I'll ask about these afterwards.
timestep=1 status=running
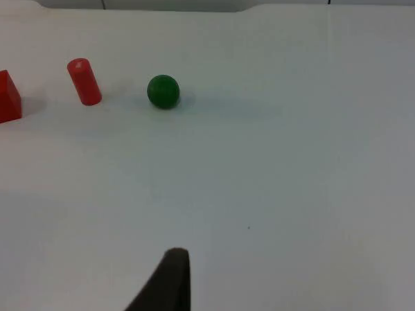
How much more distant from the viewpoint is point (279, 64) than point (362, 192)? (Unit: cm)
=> 16.1
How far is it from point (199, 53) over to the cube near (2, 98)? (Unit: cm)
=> 28.7
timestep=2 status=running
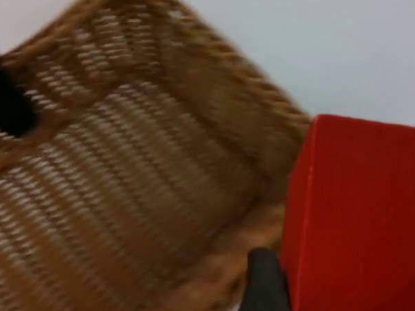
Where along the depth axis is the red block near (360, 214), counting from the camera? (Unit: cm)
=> 10.7
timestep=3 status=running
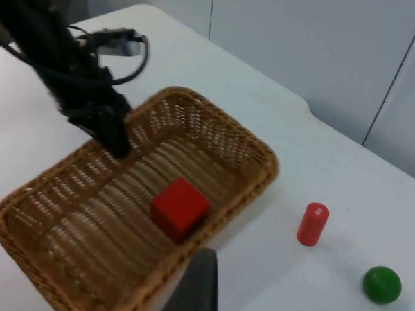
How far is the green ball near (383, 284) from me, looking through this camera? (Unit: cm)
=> 50.3
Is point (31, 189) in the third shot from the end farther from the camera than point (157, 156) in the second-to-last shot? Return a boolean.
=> True
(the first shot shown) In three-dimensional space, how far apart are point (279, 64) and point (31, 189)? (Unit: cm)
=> 38.2
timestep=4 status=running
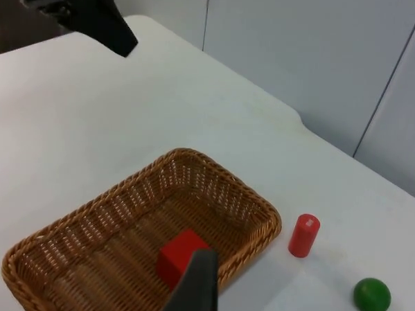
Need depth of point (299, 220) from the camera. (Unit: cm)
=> 55.0
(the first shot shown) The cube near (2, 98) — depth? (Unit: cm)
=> 54.8
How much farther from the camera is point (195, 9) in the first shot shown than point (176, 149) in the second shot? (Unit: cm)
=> 39.8
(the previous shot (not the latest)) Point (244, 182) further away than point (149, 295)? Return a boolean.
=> True
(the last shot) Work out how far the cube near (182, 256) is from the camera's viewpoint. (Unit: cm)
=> 48.0
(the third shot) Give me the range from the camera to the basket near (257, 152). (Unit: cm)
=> 56.1
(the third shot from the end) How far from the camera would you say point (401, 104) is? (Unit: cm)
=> 41.5
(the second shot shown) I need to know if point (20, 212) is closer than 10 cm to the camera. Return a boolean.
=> False
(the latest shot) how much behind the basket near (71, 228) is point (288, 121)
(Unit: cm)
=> 30.5
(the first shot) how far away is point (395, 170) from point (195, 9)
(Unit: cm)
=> 46.9
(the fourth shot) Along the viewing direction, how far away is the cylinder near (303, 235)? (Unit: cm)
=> 54.8
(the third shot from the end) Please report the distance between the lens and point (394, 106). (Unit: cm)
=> 41.3
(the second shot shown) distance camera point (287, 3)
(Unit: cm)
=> 45.7
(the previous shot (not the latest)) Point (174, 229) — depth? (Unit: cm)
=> 50.5
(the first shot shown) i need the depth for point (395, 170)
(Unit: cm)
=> 48.7
